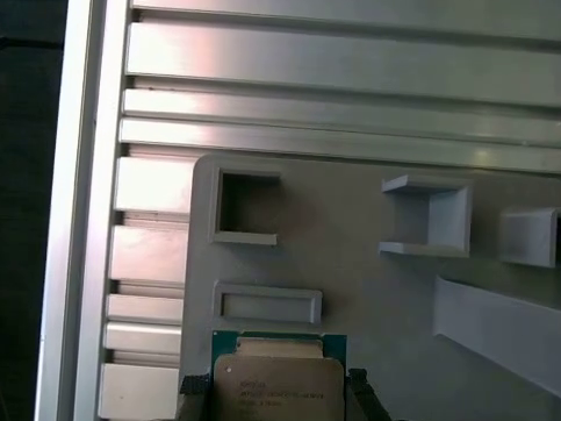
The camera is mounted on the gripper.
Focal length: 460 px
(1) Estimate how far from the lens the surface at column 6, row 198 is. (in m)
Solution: ~1.075 meters
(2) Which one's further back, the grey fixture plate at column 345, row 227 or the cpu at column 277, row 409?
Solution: the grey fixture plate
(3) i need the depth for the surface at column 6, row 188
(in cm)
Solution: ~107.7 centimeters
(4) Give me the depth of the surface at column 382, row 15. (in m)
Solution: ~0.276 meters
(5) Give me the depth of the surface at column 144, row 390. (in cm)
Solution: ~26.0 centimeters
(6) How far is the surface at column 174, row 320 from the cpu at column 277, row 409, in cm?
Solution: ~12.9 centimeters
